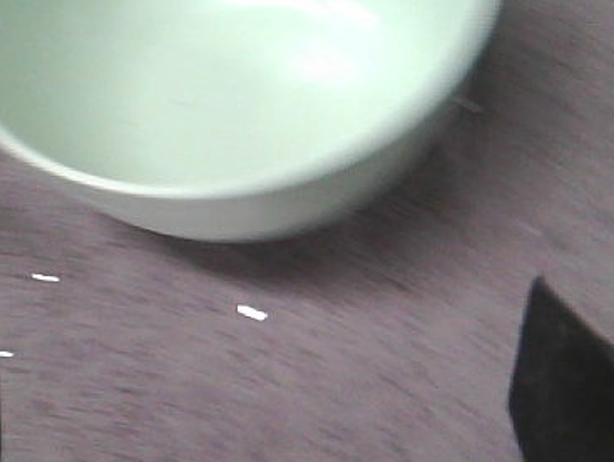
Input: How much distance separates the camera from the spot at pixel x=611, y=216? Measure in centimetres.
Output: 32.9 centimetres
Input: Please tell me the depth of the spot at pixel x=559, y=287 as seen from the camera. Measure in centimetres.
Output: 31.7 centimetres
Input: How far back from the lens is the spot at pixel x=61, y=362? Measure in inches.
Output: 12.5 inches
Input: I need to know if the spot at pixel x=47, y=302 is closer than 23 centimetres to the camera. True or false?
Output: false
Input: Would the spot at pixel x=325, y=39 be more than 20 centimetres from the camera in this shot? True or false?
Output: true
